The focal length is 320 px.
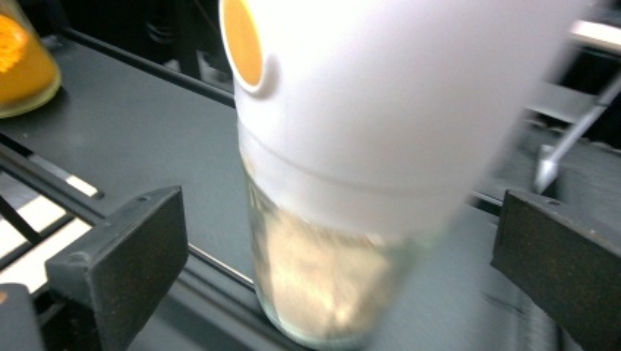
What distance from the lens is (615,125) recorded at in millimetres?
1726

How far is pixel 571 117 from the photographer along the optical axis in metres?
1.66

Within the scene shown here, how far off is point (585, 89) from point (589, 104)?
0.259 feet

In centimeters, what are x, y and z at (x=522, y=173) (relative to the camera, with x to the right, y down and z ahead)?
(106.7, -0.9, 159.2)

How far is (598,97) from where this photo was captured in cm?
154.7

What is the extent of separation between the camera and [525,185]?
1539 millimetres

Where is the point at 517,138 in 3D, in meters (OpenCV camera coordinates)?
(1.177, -0.210, 1.793)

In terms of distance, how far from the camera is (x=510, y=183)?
1.53 metres

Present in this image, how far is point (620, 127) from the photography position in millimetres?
1723

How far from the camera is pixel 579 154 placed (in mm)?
1721

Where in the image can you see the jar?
(344, 182)

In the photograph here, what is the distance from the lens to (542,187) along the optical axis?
152.5 cm
